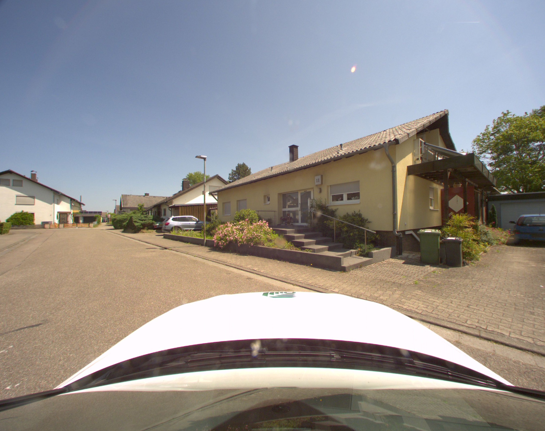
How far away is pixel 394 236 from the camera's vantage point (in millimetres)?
7840

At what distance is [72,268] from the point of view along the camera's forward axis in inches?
242

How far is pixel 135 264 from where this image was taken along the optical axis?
21.8ft

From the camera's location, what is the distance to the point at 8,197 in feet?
108

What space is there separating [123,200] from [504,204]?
2336 inches

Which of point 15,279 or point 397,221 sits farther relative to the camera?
point 397,221

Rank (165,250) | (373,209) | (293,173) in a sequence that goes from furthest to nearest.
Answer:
(293,173)
(165,250)
(373,209)

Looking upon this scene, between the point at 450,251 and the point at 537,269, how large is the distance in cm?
199

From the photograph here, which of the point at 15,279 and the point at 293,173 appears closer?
the point at 15,279

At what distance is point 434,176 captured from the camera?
1012 cm

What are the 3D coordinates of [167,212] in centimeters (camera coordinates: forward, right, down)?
(2579, -1374, -17)

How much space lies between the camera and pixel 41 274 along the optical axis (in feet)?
18.1

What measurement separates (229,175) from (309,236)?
54273 millimetres

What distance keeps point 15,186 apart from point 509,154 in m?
81.5

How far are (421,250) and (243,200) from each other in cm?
1272

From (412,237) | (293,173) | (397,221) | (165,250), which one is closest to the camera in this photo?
(397,221)

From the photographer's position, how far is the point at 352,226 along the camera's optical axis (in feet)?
28.1

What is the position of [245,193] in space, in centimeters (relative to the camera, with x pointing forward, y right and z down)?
(1605, -239, -161)

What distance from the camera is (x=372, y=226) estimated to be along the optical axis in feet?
27.3

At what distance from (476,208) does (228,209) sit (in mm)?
17039

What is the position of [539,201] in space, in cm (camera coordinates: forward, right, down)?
(1225, 1578, -76)

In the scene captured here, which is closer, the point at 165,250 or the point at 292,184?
the point at 165,250

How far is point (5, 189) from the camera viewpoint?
3282cm
